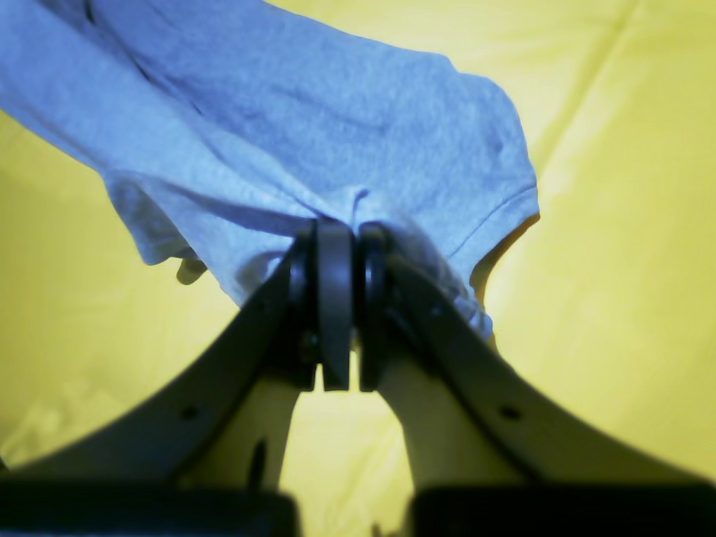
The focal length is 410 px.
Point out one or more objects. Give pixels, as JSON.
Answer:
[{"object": "sleeve hem", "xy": [502, 208]}]

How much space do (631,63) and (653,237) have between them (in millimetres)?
149

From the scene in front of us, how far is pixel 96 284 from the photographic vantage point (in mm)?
375

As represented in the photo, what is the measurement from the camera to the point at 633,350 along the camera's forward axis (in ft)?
0.96

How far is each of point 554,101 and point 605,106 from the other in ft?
0.13

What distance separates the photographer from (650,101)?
13.03 inches

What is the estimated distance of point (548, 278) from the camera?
31.3 centimetres

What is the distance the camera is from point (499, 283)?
0.32m

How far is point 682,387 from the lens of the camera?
0.928ft

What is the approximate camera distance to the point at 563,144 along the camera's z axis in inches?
13.14

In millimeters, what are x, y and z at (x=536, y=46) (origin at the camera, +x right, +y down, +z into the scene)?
(154, -192, 357)

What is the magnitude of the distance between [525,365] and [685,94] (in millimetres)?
251

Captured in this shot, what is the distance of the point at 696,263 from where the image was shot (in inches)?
11.77

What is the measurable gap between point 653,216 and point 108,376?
462 millimetres

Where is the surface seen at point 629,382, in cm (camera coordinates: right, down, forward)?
(18.8, 7.9, 28.9)

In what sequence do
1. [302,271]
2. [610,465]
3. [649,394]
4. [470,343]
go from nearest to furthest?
[610,465] < [470,343] < [302,271] < [649,394]

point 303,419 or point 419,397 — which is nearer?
point 419,397

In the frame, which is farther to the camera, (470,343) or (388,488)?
(388,488)
